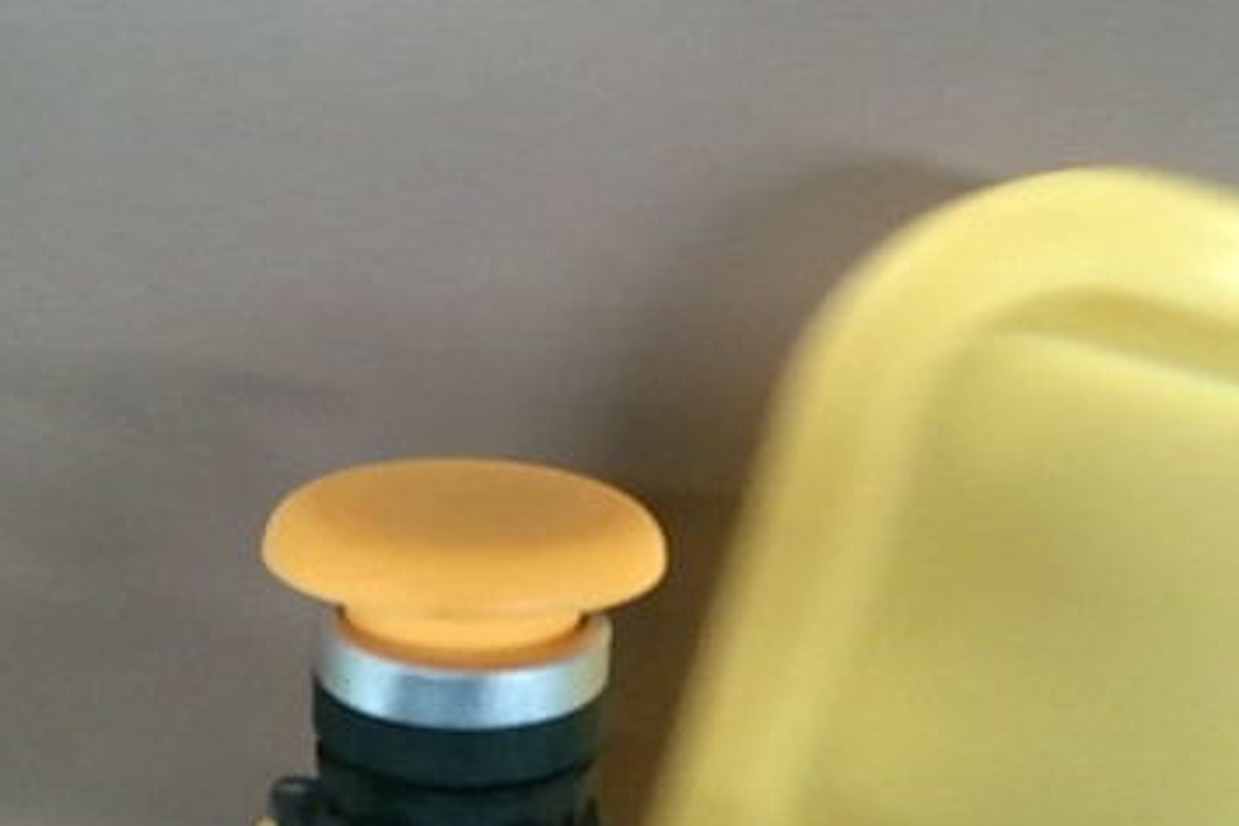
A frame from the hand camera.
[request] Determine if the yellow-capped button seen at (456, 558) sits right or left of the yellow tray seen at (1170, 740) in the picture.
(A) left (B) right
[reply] (A)
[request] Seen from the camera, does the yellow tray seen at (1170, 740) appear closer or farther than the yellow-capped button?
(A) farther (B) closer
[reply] (A)
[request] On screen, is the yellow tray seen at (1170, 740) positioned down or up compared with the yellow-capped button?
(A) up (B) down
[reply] (B)
